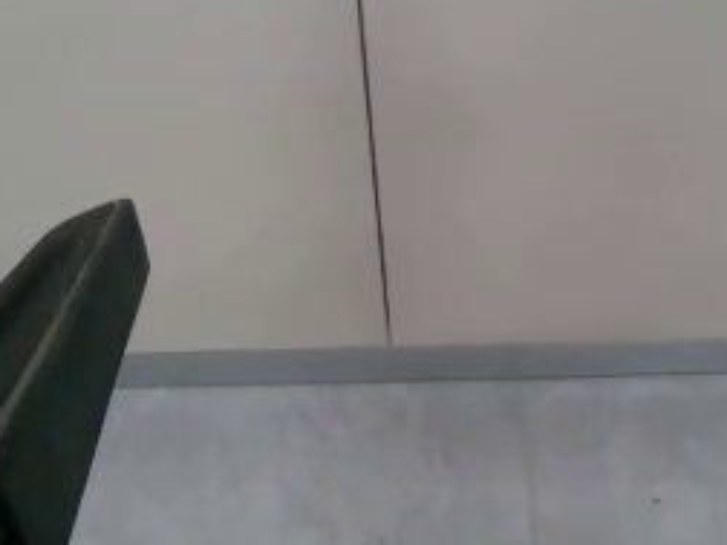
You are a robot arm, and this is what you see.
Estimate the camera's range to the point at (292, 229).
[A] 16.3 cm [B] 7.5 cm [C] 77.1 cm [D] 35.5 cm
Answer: C
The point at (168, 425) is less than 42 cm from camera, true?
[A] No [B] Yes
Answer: A
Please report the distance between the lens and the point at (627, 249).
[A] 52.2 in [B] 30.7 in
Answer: B
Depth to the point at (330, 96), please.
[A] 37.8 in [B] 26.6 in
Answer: B
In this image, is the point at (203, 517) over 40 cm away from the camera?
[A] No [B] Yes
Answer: B
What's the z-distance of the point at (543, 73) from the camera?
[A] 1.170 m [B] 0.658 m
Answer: B
